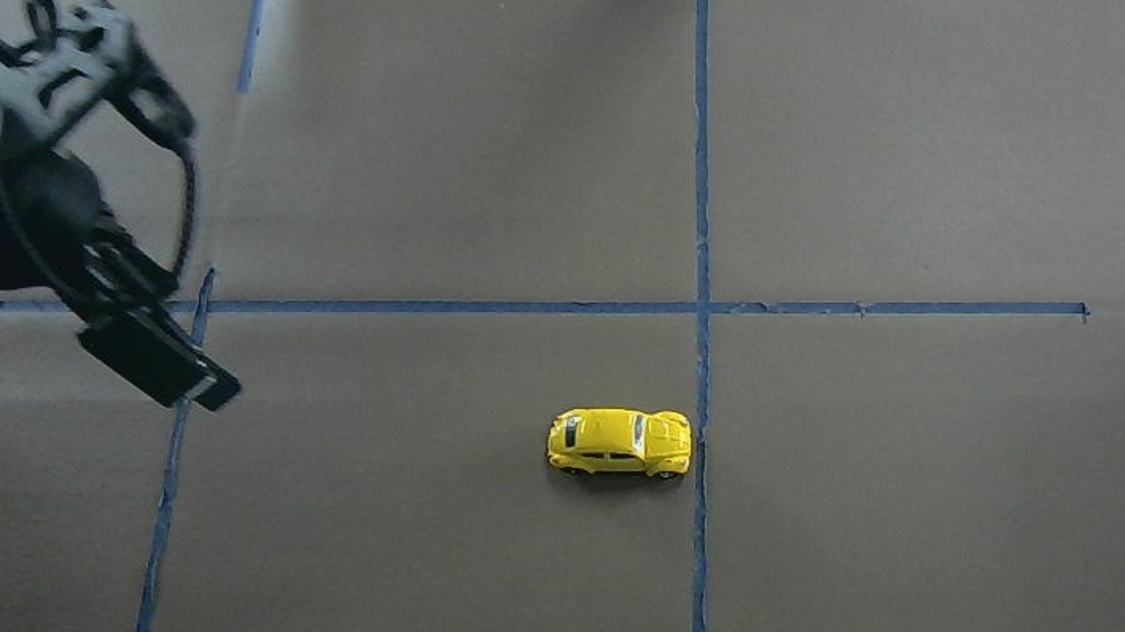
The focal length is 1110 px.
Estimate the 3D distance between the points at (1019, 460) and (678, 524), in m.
0.266
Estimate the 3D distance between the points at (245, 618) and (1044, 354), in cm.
64.0
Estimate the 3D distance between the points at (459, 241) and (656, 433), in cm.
24.9
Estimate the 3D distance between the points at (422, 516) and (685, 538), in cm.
19.8
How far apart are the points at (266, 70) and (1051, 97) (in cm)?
68.8
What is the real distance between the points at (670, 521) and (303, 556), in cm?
27.3
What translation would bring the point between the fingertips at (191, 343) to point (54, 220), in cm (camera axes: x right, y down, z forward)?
0.2, -4.4, -13.3
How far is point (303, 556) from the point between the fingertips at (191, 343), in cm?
23.5
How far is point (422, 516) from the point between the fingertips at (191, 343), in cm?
24.1
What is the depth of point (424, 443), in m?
0.856
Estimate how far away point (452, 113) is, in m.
0.966
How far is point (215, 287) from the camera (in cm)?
89.9
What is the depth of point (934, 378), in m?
0.882
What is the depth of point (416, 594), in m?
0.816
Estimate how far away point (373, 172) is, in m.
0.942
